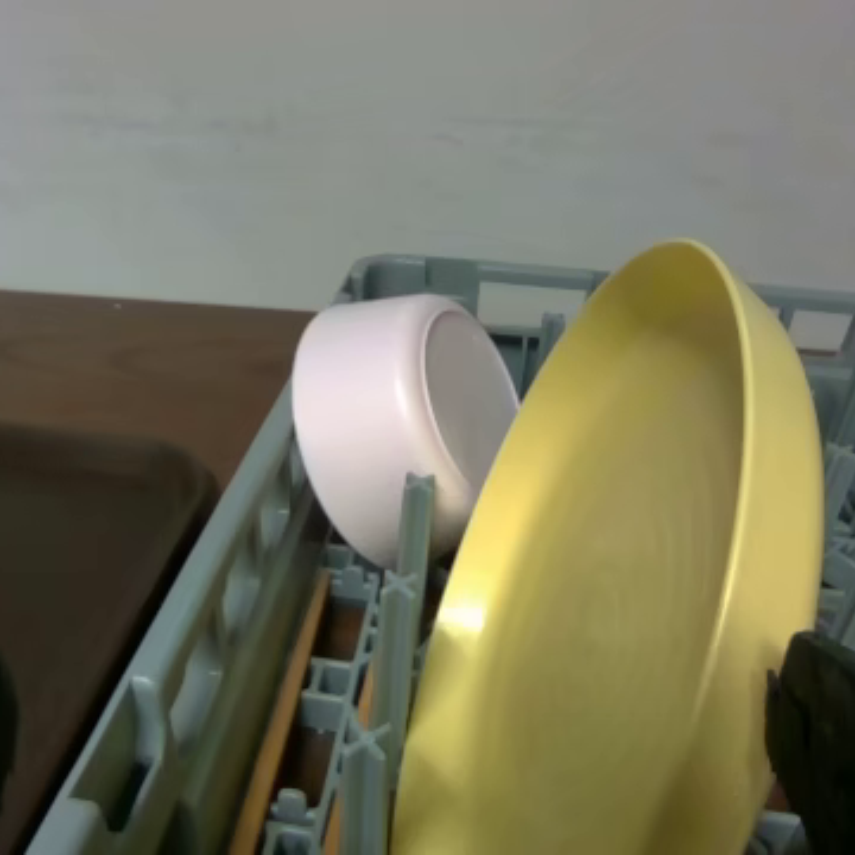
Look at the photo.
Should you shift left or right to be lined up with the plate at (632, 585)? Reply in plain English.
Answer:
Measured against the claw, the plate lies right.
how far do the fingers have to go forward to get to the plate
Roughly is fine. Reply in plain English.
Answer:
In the gripper's forward direction, the gap from the tips to the plate measures 4 in.
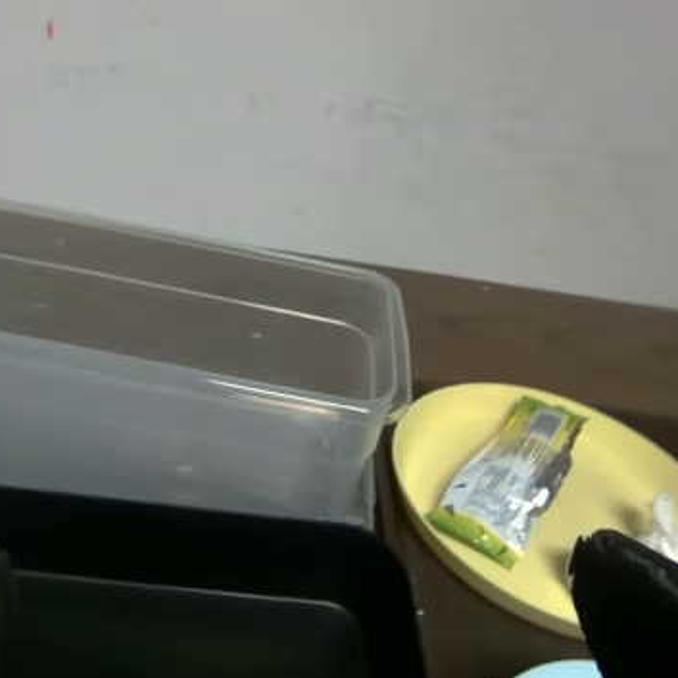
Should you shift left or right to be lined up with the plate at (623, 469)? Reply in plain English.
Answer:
Measured against the claw, the plate at (623, 469) lies right.
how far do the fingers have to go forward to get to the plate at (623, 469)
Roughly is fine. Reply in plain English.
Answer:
In the gripper's forward direction, the gap from the tips to the plate at (623, 469) measures 9 in.
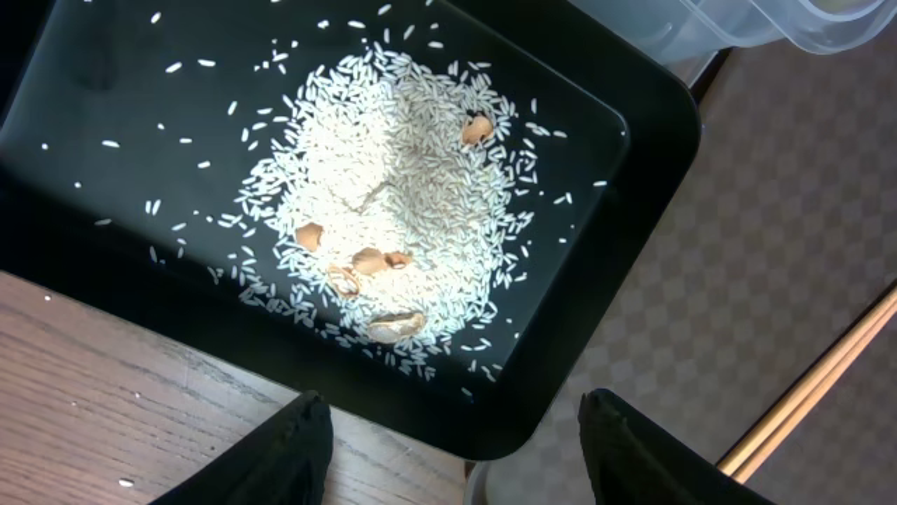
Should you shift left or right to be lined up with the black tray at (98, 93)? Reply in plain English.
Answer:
Measured against the claw, the black tray lies left.
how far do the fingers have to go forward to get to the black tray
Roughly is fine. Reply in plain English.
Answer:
In the gripper's forward direction, the gap from the tips to the black tray measures 5 in.
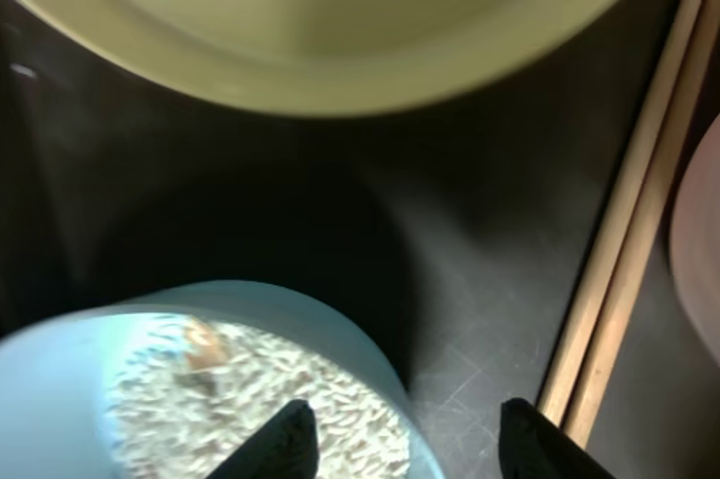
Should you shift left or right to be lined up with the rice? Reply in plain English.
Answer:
Measured against the claw, the rice lies left.
